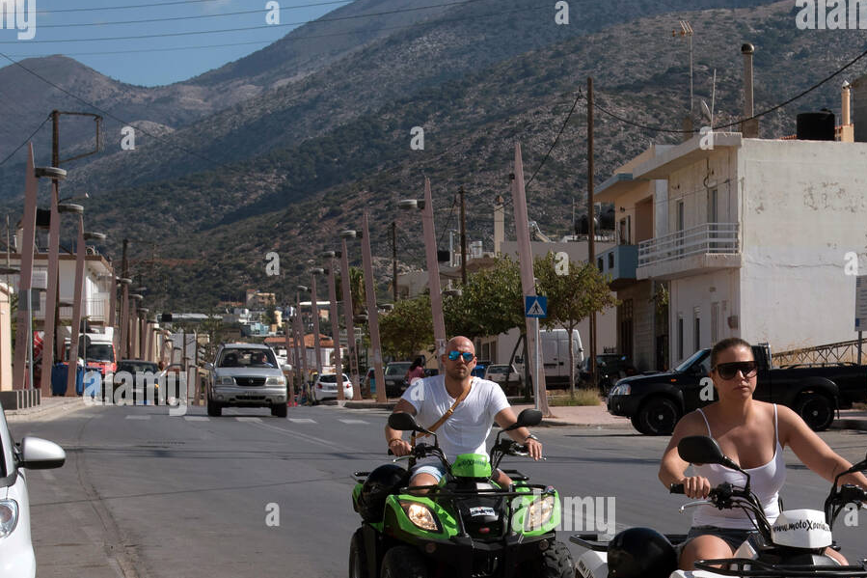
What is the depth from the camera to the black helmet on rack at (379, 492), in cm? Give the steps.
Edge pixels: (400, 465), (362, 518)
Actual size across the view ≈ 39.8 cm
Apparent size = √((400 − 362)² + (518 − 465)²) = 65 px
Focal length ≈ 1870 px
Depth = focal length × actual size / apparent size = 1870 × 39.8 / 65 = 1145.0 cm
